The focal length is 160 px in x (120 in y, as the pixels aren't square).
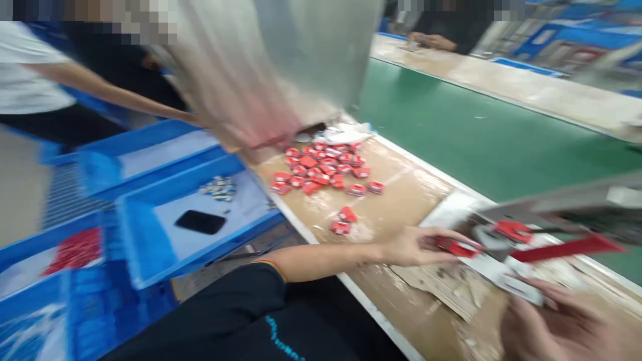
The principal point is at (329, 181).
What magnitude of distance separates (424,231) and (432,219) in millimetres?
132

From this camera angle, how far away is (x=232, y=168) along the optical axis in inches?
26.94

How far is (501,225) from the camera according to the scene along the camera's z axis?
0.28m

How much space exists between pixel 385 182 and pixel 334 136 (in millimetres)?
232

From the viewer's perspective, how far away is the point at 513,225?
26.9cm

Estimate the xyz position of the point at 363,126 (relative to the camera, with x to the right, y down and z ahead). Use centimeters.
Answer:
(11.2, -24.0, 52.0)

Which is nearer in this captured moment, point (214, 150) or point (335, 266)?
point (335, 266)

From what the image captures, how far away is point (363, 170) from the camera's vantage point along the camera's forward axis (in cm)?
41.8

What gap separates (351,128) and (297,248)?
1.558 feet

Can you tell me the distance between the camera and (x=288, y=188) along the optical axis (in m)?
0.41

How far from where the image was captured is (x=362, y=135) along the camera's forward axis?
1.656 feet

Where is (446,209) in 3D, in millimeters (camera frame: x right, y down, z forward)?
(271, 86, 366)

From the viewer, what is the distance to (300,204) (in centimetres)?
40.8

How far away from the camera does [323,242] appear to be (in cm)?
34.9

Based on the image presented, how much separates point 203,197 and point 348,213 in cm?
64.2

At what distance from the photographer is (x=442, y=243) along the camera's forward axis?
25.1cm

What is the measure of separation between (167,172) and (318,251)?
2.369ft

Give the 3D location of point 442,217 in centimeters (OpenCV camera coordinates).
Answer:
(25.6, 10.9, 35.7)

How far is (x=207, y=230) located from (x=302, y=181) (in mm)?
478
